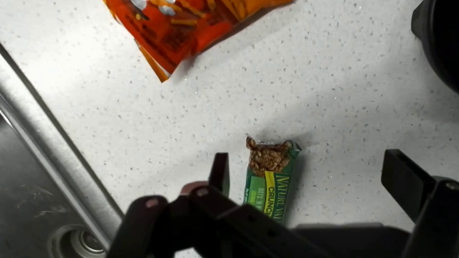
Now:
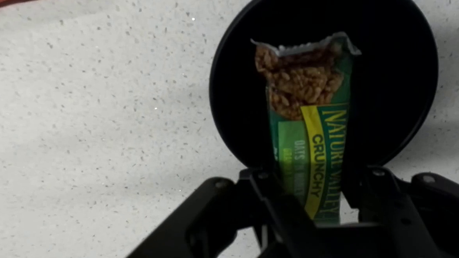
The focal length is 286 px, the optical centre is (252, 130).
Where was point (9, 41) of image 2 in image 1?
[213, 75]
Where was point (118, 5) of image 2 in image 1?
[297, 17]
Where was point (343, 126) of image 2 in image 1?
moved
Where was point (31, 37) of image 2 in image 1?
[230, 66]
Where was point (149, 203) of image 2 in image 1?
[338, 197]
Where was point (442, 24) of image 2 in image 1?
out of view
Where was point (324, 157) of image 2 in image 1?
moved
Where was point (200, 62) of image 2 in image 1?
[370, 43]
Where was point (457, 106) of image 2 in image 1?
out of view
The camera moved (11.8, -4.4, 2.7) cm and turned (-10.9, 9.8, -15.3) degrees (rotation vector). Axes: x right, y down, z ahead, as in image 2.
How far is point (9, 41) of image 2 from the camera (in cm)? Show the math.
In image 1: (213, 75)
Lens distortion: small
Without the rotation = (213, 75) rotated by (10.9, -9.8, 15.3) degrees = (183, -3)
Shift in x = 183 - 9 = 174 px
Pixels from centre = 183 - 252 = -69 px
Depth = (focal length * move right - pixels from centre * move ahead) / shift = (286 * 11.8 - (-69) * 2.7) / 174 = (3374.8 - (-186.3)) / 174 = 3561.1 / 174 = 20.5 cm
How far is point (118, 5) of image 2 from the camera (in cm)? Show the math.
In image 1: (297, 17)
Lens distortion: small
Without the rotation = (297, 17) rotated by (10.9, -9.8, 15.3) degrees = (288, -37)
Shift in x = 288 - 118 = 170 px
Pixels from centre = 288 - 252 = 36 px
Depth = (focal length * move right - pixels from centre * move ahead) / shift = (286 * 11.8 - 36 * 2.7) / 170 = (3374.8 - 97.2) / 170 = 3277.6 / 170 = 19.3 cm
